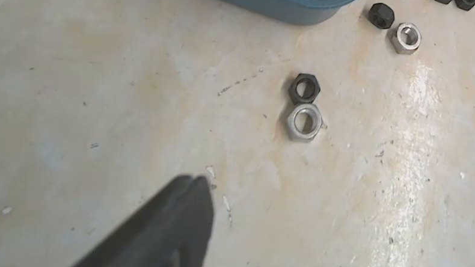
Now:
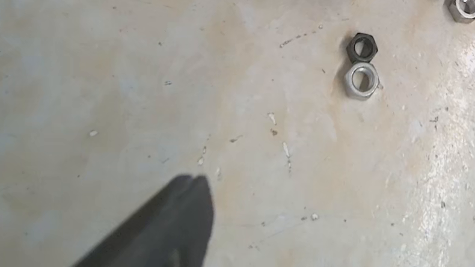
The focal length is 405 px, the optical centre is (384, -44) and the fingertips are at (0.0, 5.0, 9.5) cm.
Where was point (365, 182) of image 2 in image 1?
[311, 227]
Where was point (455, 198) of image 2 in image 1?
[403, 232]
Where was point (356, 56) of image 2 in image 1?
[298, 98]
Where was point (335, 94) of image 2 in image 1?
[278, 138]
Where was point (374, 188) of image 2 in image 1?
[320, 233]
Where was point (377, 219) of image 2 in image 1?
[324, 264]
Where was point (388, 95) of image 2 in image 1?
[332, 135]
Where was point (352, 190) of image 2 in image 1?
[297, 237]
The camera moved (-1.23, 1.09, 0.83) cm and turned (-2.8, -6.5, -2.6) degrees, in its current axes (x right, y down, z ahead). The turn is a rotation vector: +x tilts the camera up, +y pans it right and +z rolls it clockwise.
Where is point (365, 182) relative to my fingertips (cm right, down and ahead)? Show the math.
In image 1: (311, 227)
Lens distortion: small
Without the rotation = (311, 227) rotated by (2.8, 6.5, 2.6) degrees = (348, 193)
Shift in x = 348 - 365 = -17 px
Pixels from centre = 348 - 384 = -36 px
Depth = (focal length × move right - pixels from centre × move ahead) / shift = (405 × (-1.23) - (-36) × 0.83) / (-17) = (-498.15 - (-29.88)) / (-17) = -468.27 / (-17) = 27.5 cm
Right of the camera ≈ -1.3 cm
Down from the camera ≈ 14.3 cm
Offset = (right, down, depth) - fingertips = (-1.3, 14.3, 27.5) - (0.0, 5.0, 9.5) = (-1.3, 9.3, 18.0) cm
Is that point where the fingertips would close? no
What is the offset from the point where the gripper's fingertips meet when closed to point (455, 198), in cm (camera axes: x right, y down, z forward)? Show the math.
In image 1: (403, 232)
Lens distortion: small
Without the rotation = (403, 232) rotated by (2.8, 6.5, 2.6) degrees = (436, 208)
Shift in x = 436 - 455 = -19 px
Pixels from centre = 436 - 384 = 52 px
Depth = (focal length × move right - pixels from centre × move ahead) / shift = (405 × (-1.23) - 52 × 0.83) / (-19) = (-498.15 - 43.16) / (-19) = -541.31 / (-19) = 28.5 cm
Right of the camera ≈ 5.0 cm
Down from the camera ≈ 15.8 cm
Offset = (right, down, depth) - fingertips = (5.0, 15.8, 28.5) - (0.0, 5.0, 9.5) = (5.0, 10.8, 19.0) cm
Is that point where the fingertips would close? no
